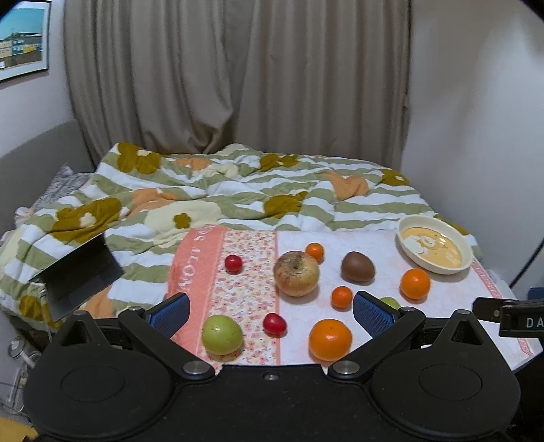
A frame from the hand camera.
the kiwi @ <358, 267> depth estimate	16 inches
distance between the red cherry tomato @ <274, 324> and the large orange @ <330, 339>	3 inches
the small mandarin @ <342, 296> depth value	15 inches
